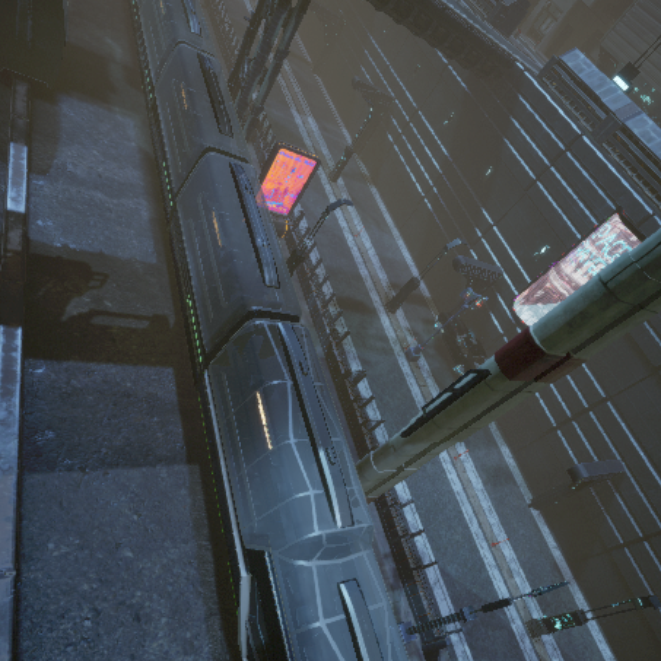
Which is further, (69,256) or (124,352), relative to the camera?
(69,256)

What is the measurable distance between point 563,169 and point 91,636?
28.1 m

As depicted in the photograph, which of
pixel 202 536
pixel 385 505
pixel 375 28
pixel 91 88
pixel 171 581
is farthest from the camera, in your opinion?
pixel 375 28

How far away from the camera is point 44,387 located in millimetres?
15636

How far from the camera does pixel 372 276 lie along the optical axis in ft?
96.0

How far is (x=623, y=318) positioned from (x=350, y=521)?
7.81 metres

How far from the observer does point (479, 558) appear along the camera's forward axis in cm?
1924

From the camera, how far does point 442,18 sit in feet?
83.5

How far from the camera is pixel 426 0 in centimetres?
2454

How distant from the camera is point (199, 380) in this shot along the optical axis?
16.8 metres

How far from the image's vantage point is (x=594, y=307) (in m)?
9.73

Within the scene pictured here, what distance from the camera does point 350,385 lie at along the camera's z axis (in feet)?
67.2

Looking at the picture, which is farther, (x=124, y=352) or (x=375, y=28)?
(x=375, y=28)

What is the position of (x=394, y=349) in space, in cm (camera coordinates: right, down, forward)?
(354, 116, 2569)

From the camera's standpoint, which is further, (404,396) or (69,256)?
(404,396)

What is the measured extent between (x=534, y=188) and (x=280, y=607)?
24590 mm

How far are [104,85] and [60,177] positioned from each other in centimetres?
978

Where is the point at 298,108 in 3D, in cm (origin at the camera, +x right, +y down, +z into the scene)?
(-254, -1735, 3936)

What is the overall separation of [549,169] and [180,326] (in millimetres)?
20647

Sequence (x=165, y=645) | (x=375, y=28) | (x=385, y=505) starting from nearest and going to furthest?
(x=165, y=645)
(x=385, y=505)
(x=375, y=28)

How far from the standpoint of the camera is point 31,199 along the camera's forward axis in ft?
67.6

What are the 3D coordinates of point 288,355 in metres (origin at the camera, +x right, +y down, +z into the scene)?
(-1.23, 0.79, 13.63)

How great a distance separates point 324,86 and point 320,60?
7.41 ft
